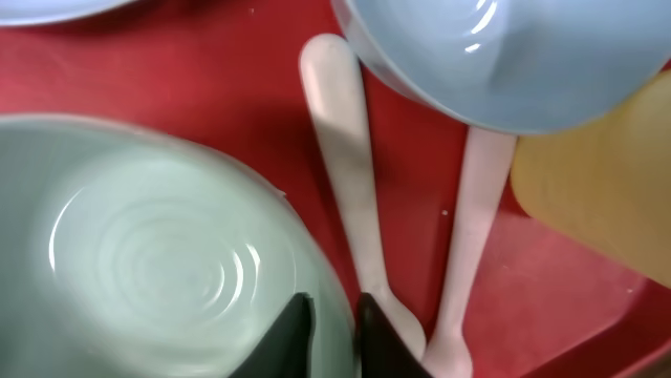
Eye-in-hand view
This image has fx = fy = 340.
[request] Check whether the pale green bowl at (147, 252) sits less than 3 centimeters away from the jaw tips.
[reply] no
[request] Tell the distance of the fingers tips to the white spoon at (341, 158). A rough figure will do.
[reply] 6 centimeters
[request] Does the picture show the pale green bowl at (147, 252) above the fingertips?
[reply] yes
